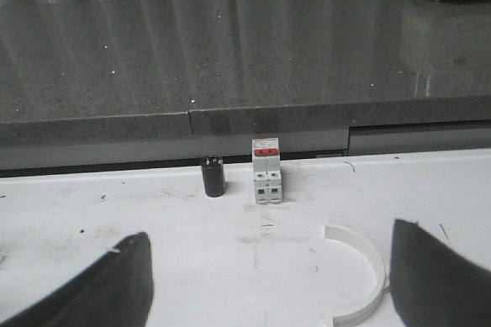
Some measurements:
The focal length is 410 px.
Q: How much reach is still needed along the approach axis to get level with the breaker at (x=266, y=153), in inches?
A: ~15.2 inches
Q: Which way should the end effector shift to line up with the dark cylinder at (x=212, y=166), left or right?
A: Left
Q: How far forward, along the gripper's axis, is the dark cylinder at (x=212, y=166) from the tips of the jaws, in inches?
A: ~15.6 inches
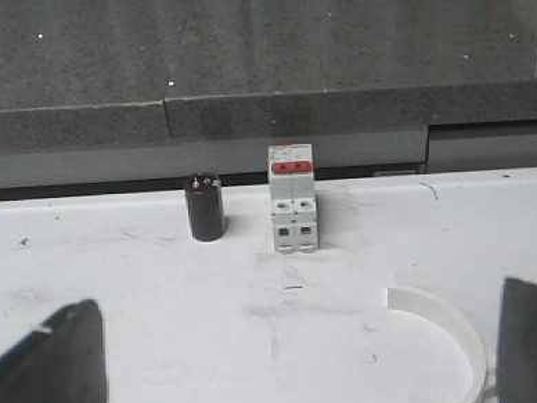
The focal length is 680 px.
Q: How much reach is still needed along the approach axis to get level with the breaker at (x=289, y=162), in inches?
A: ~15.4 inches
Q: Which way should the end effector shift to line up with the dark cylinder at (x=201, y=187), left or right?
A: Left
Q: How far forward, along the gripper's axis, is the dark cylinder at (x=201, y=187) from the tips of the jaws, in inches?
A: ~15.7 inches
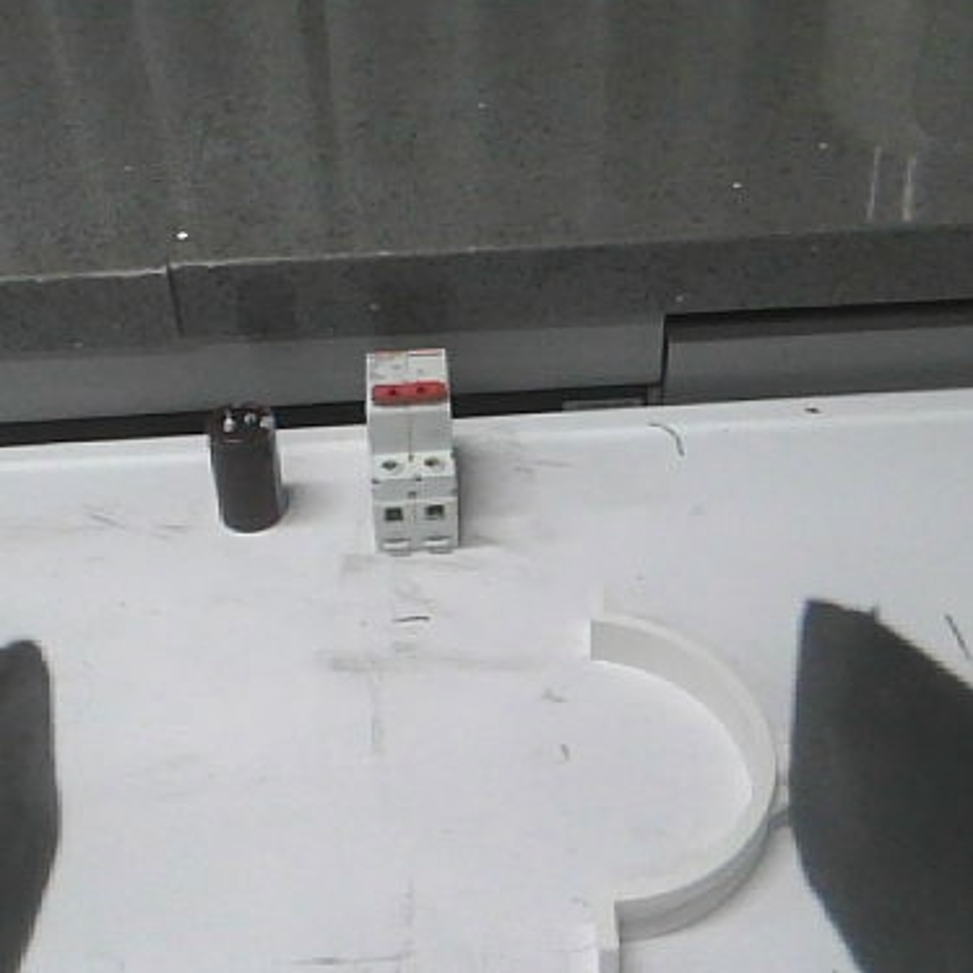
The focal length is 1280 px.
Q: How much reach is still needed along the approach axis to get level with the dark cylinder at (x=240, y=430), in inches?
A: ~15.7 inches
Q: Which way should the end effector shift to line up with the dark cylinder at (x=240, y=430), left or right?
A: Left
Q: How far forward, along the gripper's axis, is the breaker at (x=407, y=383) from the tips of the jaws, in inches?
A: ~15.5 inches
